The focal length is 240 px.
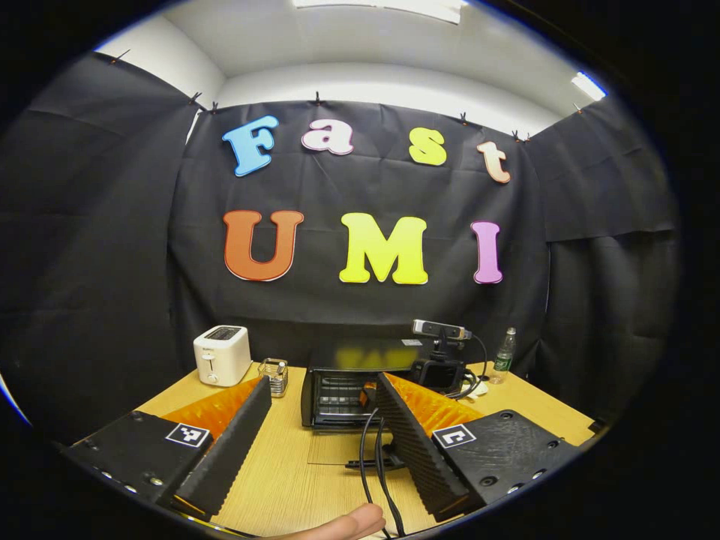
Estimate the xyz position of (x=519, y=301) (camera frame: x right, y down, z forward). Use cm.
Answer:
(71.8, 15.3, 89.0)

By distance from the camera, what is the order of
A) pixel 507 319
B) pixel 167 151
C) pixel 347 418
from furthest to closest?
pixel 507 319
pixel 167 151
pixel 347 418

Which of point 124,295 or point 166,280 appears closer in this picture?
point 124,295

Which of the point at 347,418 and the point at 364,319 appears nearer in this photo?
the point at 347,418

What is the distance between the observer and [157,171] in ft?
1.891

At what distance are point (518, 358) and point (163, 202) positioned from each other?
64.84 inches

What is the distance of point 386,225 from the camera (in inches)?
34.75

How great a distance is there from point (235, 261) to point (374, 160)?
718mm

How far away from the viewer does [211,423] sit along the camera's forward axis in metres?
0.070

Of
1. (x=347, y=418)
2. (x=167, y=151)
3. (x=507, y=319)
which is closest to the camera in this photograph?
(x=347, y=418)

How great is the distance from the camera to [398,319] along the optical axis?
833 mm

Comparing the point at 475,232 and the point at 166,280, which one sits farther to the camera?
the point at 475,232

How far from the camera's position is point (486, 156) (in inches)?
39.45

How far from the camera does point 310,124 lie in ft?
2.825

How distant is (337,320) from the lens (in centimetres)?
79.8

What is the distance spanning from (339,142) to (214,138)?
0.567 m

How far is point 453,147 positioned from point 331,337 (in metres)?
1.132

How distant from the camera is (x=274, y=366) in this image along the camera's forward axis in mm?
623

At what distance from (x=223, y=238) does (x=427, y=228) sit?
0.779 meters

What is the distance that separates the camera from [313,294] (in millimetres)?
803

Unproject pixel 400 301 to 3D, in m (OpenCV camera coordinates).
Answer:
(0.145, 0.128, 0.842)

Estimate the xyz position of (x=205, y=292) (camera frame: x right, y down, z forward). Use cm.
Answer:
(-56.1, 9.4, 73.9)

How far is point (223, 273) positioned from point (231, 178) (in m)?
0.430
